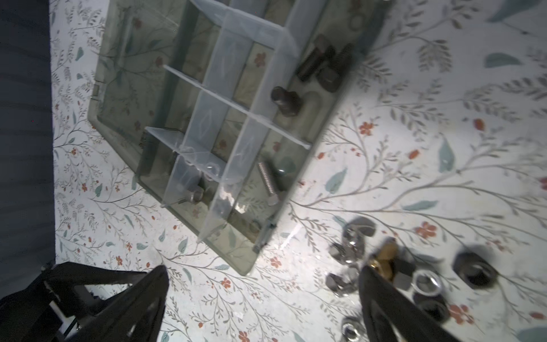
Comparing distances from the fingertips to the silver screw at 265,171 and to the black nut at 471,267, the shorter one belongs to the silver screw.
